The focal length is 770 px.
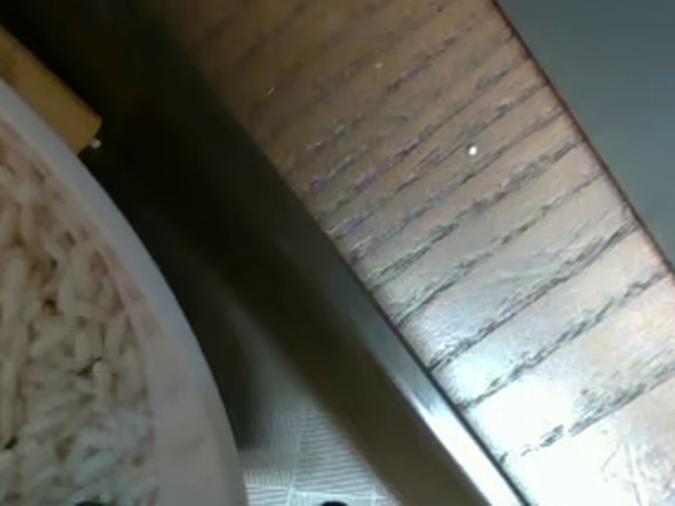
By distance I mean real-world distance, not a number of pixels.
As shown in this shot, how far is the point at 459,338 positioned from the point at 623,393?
0.089 feet

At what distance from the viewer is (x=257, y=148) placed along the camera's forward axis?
0.330 feet

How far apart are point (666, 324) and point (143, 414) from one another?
7.6 cm

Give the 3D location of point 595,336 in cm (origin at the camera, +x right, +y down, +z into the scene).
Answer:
(3.6, 1.2, 11.8)

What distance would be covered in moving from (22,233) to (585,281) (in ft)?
0.252

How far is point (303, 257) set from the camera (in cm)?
10.3

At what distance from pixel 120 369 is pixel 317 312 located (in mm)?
29

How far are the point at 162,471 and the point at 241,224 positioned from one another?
0.033 m

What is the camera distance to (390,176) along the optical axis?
0.106 m

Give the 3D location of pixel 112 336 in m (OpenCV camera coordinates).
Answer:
(-0.027, 0.010, 0.088)

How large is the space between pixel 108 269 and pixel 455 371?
0.174 ft

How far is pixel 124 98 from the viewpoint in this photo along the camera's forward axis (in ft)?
0.307

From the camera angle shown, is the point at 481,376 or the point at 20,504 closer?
the point at 20,504

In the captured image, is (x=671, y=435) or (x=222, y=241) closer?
(x=222, y=241)

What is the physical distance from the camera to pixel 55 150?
0.268 ft

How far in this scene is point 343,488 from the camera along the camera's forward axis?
113 mm

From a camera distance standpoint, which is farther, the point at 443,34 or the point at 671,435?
the point at 671,435

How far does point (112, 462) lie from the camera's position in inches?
3.43

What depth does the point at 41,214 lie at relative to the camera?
86mm

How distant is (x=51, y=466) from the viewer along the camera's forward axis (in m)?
0.086

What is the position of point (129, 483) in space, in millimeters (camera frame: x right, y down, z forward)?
(-24, 27, 87)
